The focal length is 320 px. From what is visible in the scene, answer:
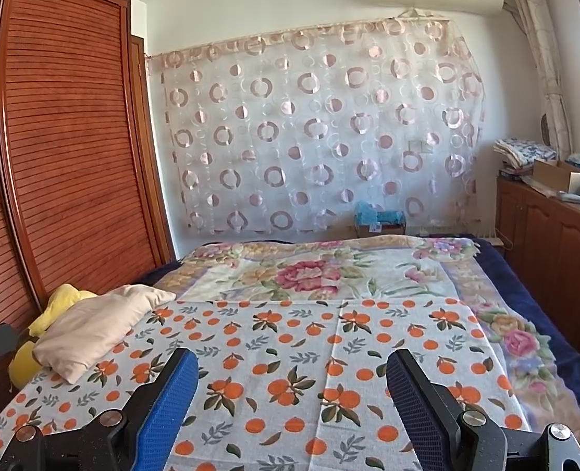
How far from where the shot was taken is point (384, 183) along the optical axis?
209.6 cm

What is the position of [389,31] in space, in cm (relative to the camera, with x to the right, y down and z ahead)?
(64.6, -138.5, 176.2)

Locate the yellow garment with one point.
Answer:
(63, 301)

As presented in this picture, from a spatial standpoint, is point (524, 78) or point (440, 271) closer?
point (440, 271)

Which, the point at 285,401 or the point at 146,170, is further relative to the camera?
the point at 146,170

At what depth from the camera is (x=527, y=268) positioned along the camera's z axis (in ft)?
5.143

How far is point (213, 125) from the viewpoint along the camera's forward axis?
2.124 meters

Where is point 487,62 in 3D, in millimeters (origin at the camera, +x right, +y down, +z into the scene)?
(1368, -1263, 1714)

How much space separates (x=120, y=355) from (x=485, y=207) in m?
2.327

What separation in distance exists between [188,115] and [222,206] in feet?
2.352

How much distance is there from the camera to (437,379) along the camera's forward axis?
35.6 centimetres

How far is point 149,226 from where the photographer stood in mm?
1357

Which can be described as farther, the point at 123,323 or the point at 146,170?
the point at 146,170

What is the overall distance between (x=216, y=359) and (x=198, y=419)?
12.2 cm

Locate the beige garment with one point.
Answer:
(96, 326)

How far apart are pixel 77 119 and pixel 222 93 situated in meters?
1.307

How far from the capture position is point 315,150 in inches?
82.58

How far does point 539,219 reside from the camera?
1.432 metres

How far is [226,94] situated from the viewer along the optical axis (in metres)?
2.041
